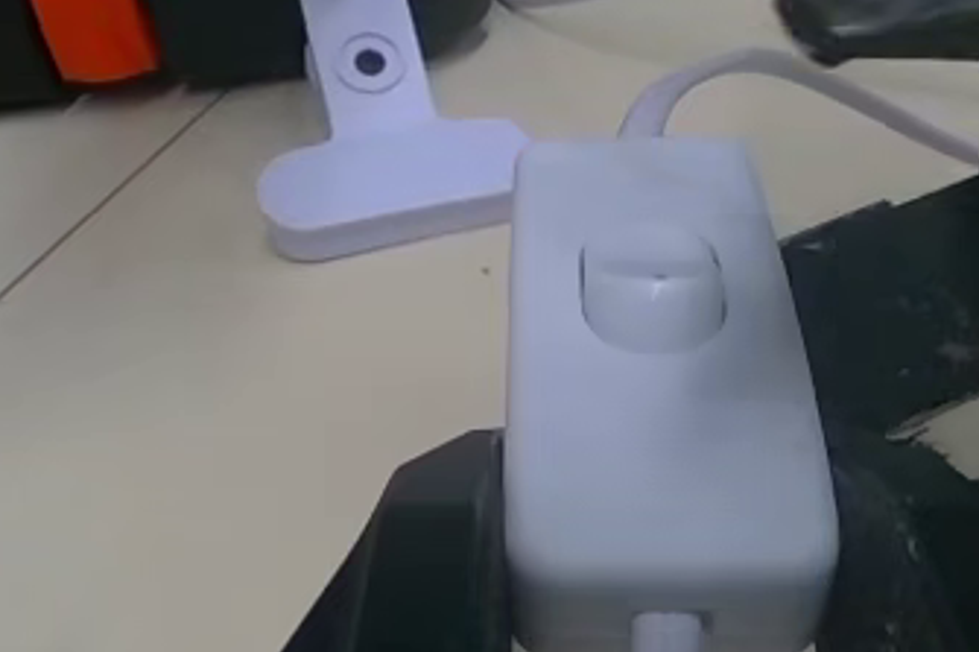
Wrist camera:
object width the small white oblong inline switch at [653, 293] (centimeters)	1
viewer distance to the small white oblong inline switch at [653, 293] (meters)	0.09
